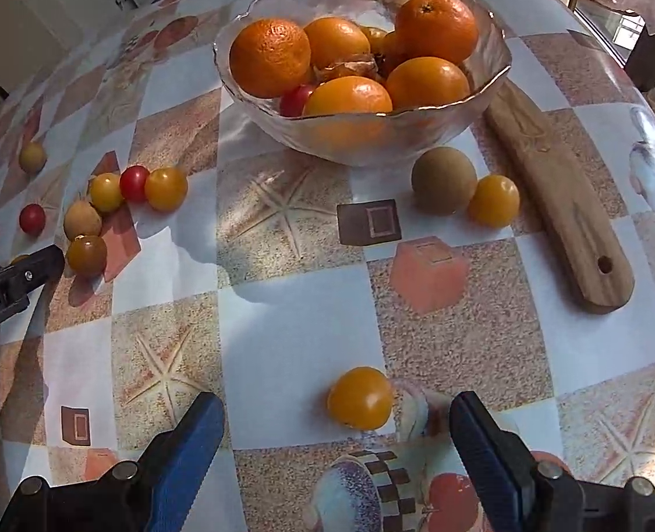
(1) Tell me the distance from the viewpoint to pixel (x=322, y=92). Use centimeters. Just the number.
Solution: 13.2
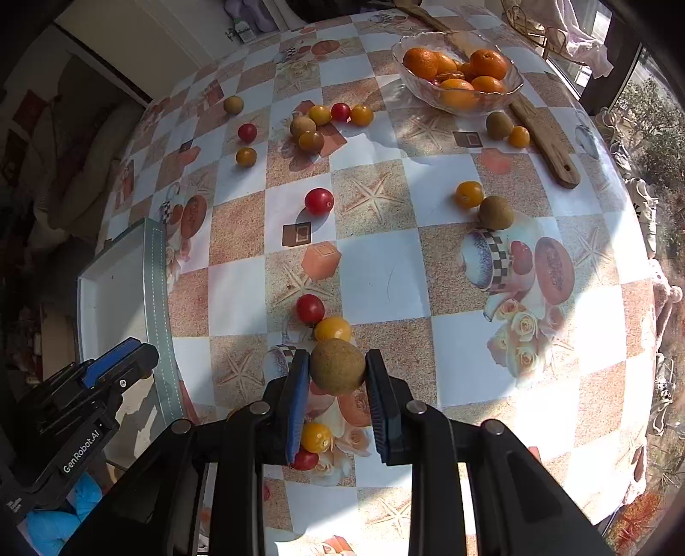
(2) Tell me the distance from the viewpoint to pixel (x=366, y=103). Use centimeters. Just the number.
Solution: 21.9
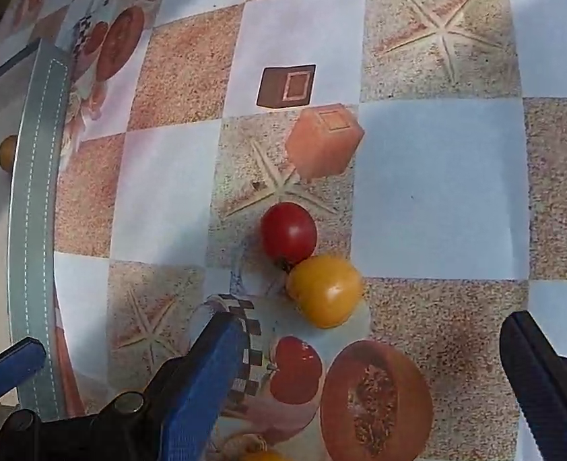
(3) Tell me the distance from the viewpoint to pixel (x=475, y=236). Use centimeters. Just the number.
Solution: 13.0
